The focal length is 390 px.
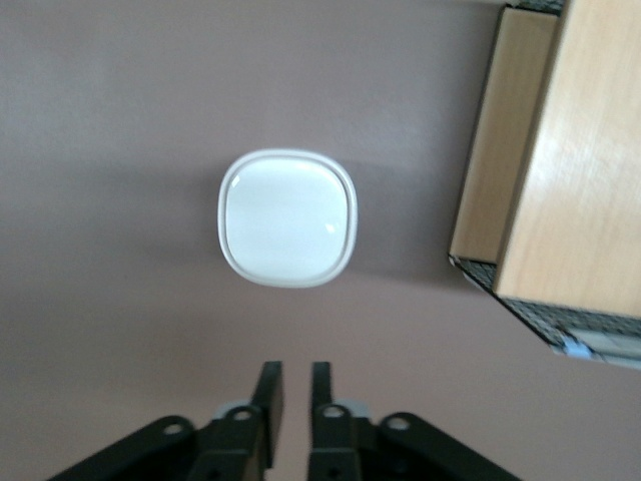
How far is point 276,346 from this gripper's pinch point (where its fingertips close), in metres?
0.398

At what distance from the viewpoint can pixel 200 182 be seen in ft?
1.613

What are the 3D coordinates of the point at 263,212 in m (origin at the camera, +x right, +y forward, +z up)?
(-0.057, 0.364, 0.027)

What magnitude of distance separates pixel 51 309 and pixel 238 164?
1.272ft

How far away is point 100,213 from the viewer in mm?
504

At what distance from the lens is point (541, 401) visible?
21.45 inches

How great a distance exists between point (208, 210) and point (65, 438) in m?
0.425

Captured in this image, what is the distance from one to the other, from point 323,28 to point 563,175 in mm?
308

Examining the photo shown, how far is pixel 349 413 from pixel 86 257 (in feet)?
1.725

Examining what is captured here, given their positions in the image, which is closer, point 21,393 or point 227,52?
point 227,52

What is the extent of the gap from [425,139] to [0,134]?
21.04 inches

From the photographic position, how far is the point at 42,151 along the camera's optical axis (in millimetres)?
488

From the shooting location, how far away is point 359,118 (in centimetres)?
46.9

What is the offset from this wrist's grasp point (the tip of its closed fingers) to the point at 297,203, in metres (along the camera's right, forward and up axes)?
(-0.016, 0.207, 0.088)

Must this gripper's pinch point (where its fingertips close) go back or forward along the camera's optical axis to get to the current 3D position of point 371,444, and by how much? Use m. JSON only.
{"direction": "back", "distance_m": 0.056}

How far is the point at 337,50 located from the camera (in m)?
0.453

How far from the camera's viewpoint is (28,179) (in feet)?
1.630

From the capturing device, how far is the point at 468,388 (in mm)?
543

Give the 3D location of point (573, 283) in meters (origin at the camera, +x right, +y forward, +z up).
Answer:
(0.221, 0.341, -0.037)

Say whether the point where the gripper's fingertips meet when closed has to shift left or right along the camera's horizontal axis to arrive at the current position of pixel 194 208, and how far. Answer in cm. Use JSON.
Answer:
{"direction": "left", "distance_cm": 15.9}

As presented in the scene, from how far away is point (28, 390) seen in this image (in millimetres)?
563

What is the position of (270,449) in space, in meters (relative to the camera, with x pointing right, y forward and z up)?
(-0.018, 0.131, -0.071)

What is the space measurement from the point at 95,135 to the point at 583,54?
0.525 m

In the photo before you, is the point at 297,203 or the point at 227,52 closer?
the point at 297,203

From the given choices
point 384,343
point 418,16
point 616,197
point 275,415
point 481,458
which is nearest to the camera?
point 481,458

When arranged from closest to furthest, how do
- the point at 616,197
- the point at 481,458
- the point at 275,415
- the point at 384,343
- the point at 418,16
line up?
the point at 481,458
the point at 275,415
the point at 616,197
the point at 418,16
the point at 384,343

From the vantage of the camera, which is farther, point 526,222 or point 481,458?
point 526,222
